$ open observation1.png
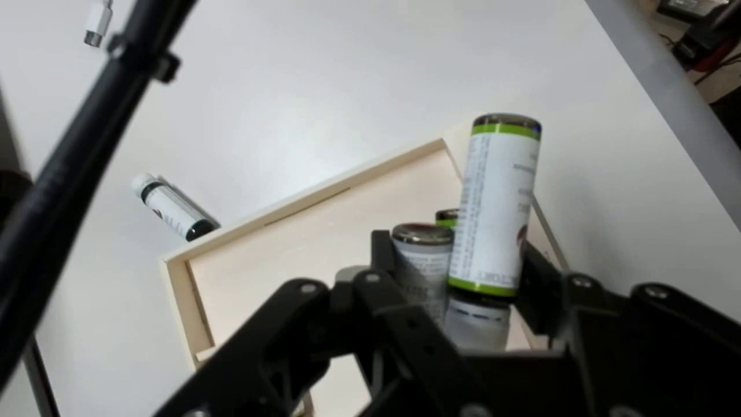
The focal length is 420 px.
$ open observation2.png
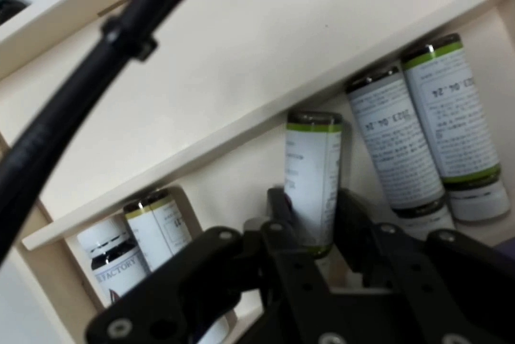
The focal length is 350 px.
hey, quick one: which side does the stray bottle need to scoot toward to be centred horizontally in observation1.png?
Right
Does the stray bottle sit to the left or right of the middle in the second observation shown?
Right
